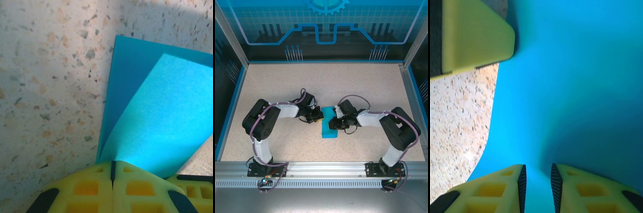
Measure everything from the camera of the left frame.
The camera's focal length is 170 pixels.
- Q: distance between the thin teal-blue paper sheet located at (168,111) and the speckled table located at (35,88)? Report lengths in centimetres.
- 6.5 centimetres
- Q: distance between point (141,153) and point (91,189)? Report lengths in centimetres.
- 4.0 centimetres
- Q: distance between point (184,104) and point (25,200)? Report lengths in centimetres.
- 8.5 centimetres
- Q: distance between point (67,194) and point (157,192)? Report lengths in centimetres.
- 3.2 centimetres
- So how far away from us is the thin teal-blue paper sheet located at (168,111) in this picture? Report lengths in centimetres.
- 8.9 centimetres
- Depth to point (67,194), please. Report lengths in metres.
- 0.060 metres
